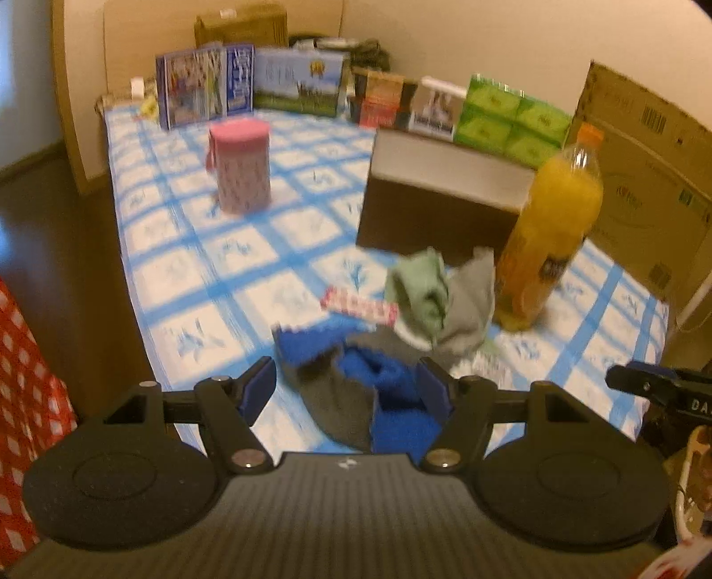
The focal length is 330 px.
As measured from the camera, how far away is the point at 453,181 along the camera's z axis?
632 mm

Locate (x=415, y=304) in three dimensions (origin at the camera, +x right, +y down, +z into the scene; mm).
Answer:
(75, 25, 357)

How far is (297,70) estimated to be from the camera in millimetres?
834

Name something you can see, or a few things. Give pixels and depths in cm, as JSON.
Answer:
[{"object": "dark grey cloth", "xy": [338, 401], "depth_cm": 27.4}, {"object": "blue cloth", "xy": [392, 401], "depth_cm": 26.5}, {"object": "brown box", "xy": [441, 205], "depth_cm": 41.2}, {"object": "blue-checked worktop", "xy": [187, 250], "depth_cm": 43.1}, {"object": "pale green cloth", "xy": [421, 294], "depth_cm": 35.3}, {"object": "red-patterned strip", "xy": [361, 307], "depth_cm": 39.3}]

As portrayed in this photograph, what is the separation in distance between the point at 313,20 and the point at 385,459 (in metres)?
2.085

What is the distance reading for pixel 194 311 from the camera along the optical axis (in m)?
0.357

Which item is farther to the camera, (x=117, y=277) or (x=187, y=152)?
(x=117, y=277)

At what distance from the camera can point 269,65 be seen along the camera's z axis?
0.832m

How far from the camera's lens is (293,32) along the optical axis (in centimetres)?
144.9

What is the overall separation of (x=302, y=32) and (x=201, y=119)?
1.171 metres

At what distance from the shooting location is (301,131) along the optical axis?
813mm

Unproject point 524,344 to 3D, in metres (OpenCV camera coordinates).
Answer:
(0.238, 0.083, 0.393)

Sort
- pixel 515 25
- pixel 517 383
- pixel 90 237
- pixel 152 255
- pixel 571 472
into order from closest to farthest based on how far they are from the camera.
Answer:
pixel 571 472, pixel 517 383, pixel 152 255, pixel 515 25, pixel 90 237

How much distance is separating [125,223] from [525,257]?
599 mm

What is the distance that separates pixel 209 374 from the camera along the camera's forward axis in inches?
11.99

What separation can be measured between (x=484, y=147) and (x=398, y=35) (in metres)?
1.126

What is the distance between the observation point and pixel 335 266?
0.448 meters

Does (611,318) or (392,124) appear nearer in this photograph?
(611,318)
